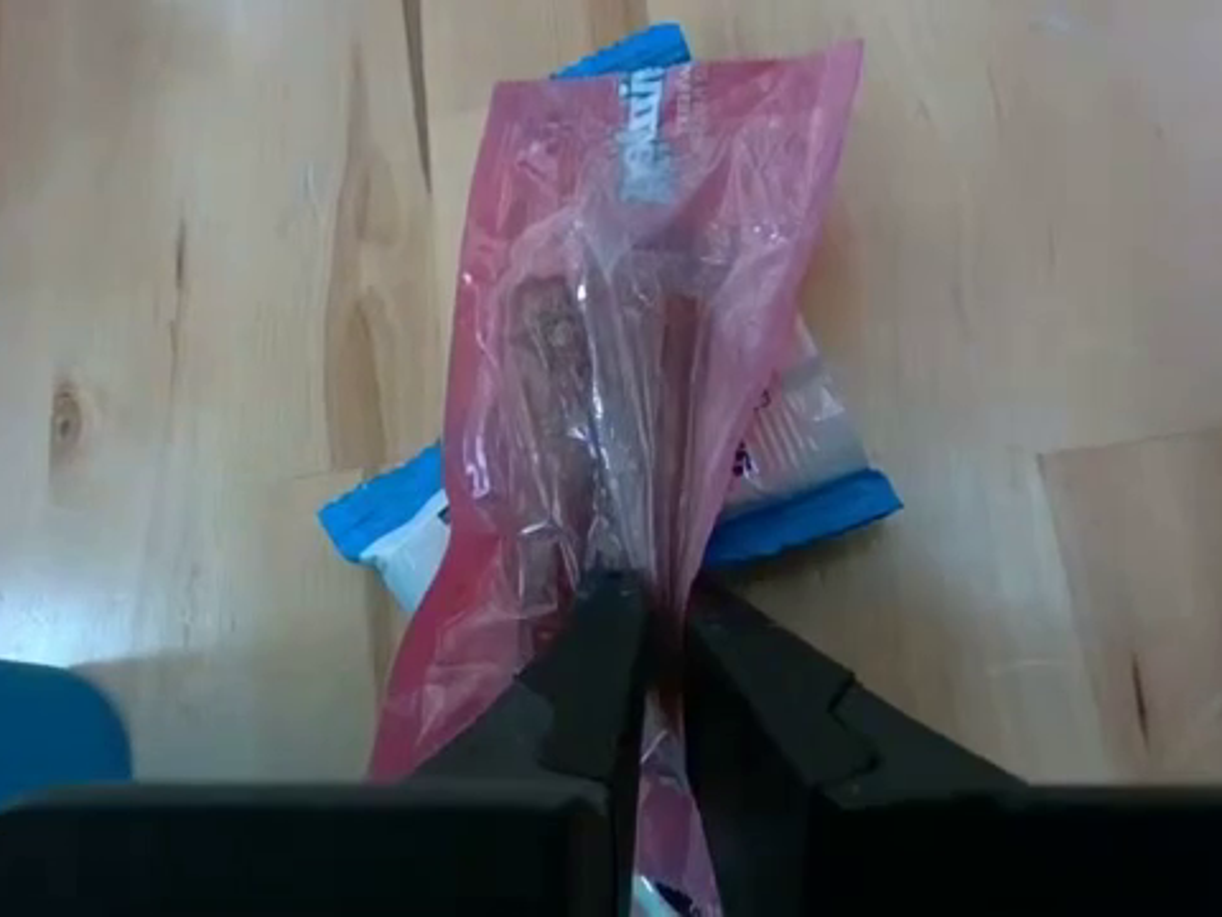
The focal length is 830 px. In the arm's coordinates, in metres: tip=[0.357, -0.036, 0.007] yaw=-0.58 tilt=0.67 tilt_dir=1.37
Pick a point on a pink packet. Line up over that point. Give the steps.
Pink packet: at (617, 436)
Where the gripper would land: (680, 618)
Error right in the image ≈ -0.002 m
Error up in the image ≈ 0.020 m
Image right, in the arm's axes = (cos(yaw), sin(yaw)) = (cos(-0.58), sin(-0.58)) = (0.836, -0.548)
Image up, in the arm's axes = (-sin(yaw), cos(yaw)) = (0.548, 0.836)
Move = error right × image right + error up × image up = -0.002 × (0.836, -0.548) + 0.020 × (0.548, 0.836) = (0.009, 0.018) m
New position = tip + move = (0.357, -0.036) + (0.009, 0.018) = (0.366, -0.018) m
Distance to move = √(0.009² + 0.018²) = 0.02012 m
Already lined up (within 0.02 m)? 0.02012 ≥ 0.02, so no
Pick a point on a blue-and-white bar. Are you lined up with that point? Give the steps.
Blue-and-white bar: at (785, 497)
Where the gripper would land: (680, 618)
Error right in the image ≈ 0.017 m
Error up in the image ≈ 0.015 m
Image right, in the arm's axes = (cos(yaw), sin(yaw)) = (cos(-0.58), sin(-0.58)) = (0.836, -0.548)
Image up, in the arm's axes = (-sin(yaw), cos(yaw)) = (0.548, 0.836)
Move = error right × image right + error up × image up = 0.017 × (0.836, -0.548) + 0.015 × (0.548, 0.836) = (0.022, 0.003) m
New position = tip + move = (0.357, -0.036) + (0.022, 0.003) = (0.379, -0.033) m
Distance to move = √(0.022² + 0.003²) = 0.022 m
Lined up (within 0.02 m)? 0.022 ≥ 0.02, so no
